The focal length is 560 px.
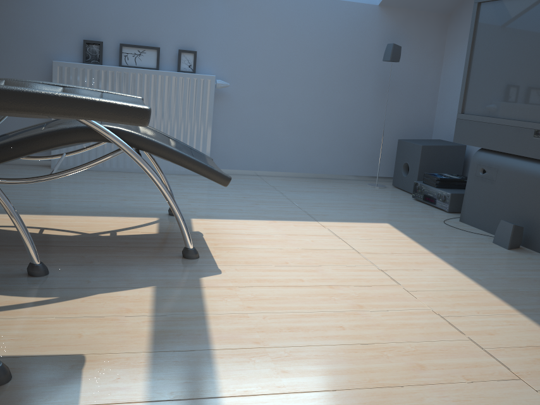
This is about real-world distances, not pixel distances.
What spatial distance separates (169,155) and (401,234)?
1.48 meters

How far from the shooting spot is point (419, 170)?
174 inches

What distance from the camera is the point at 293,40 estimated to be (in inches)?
181

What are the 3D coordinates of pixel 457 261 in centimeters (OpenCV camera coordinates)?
(93, 29, 278)

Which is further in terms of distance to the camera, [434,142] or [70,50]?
[434,142]

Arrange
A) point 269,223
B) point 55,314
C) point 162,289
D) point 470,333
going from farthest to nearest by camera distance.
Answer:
point 269,223 → point 162,289 → point 470,333 → point 55,314

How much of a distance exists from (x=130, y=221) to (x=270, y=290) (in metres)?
1.10

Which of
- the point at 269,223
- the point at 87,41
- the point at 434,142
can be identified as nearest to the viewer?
the point at 269,223

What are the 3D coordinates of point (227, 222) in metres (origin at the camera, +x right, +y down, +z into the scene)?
(-0.23, 0.11, 3.12)

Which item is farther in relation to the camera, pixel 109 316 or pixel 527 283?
pixel 527 283

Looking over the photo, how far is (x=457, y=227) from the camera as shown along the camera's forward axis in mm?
3509

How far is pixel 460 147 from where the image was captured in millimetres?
4477

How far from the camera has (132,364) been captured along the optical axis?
5.01ft

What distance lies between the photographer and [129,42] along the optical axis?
427 centimetres

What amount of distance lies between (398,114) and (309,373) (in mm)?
3775

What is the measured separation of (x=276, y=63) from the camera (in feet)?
15.1

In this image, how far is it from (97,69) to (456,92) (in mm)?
2936

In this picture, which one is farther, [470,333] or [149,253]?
[149,253]

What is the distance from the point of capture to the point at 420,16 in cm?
482

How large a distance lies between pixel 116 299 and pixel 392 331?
3.11ft

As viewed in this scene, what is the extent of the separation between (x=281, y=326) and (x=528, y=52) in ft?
7.79

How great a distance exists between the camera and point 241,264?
2435mm

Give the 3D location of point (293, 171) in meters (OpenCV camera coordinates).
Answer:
(0.20, -0.27, 4.84)
